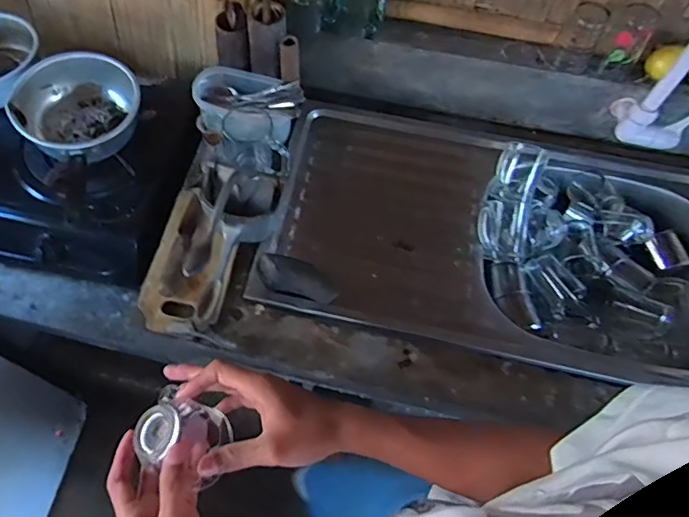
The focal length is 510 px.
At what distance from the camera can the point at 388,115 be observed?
930 millimetres

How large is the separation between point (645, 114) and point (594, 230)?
0.645ft

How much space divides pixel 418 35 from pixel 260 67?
0.881ft

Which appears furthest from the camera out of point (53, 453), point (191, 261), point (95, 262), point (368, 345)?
point (53, 453)

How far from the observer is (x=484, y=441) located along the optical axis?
48.0 cm

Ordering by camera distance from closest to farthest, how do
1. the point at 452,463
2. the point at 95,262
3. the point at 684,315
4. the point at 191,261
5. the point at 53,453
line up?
the point at 452,463, the point at 191,261, the point at 95,262, the point at 684,315, the point at 53,453

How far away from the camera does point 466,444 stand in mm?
470

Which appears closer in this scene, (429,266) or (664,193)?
(429,266)

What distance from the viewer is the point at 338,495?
87.5 centimetres

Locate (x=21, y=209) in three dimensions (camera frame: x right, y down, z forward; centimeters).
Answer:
(-52.6, -8.0, 78.3)

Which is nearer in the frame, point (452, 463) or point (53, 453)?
point (452, 463)

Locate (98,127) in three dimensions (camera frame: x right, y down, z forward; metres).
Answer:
(-0.425, -0.226, 0.839)

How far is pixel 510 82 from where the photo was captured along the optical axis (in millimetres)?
882

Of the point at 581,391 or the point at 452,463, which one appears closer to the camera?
the point at 452,463

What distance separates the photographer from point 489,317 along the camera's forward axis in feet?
2.534

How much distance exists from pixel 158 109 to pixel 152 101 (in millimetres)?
19

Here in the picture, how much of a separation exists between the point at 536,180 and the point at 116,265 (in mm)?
718

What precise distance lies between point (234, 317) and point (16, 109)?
48.2 centimetres

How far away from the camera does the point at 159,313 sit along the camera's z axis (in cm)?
69.8

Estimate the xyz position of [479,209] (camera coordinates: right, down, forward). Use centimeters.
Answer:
(21.2, -8.0, 85.0)

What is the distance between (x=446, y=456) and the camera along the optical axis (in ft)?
1.522

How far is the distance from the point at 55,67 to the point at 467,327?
2.539 feet

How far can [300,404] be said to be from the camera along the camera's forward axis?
1.480 ft
